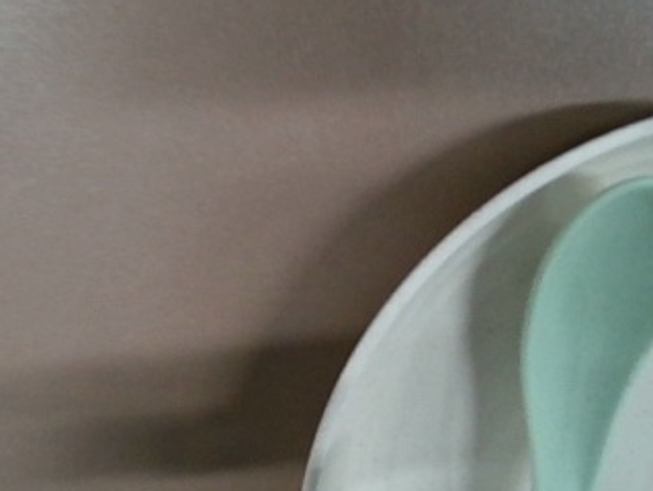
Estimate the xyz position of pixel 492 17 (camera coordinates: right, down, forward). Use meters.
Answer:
(0.036, -0.049, 0.173)

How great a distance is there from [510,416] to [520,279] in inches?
1.47

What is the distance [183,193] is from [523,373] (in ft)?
0.28

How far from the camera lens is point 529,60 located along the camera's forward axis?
0.18 metres

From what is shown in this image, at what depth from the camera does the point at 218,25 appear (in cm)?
16.5

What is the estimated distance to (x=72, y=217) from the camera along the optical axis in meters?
0.17

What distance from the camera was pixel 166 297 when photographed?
7.08 inches

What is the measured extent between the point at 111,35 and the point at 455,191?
0.269 ft

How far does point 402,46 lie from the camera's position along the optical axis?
17.2cm

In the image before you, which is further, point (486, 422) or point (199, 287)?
point (486, 422)

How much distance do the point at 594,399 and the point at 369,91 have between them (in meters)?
0.09

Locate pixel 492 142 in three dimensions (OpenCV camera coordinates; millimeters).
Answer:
(37, -23, 181)

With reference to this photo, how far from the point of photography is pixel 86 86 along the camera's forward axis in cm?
16.5

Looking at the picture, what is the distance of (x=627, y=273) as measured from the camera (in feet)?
0.58

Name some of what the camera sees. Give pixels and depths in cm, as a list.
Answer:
- teal spoon (592, 352): 18.3 cm

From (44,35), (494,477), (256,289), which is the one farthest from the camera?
(494,477)

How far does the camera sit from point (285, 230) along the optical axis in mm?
179

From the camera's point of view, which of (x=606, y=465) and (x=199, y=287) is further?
(x=606, y=465)
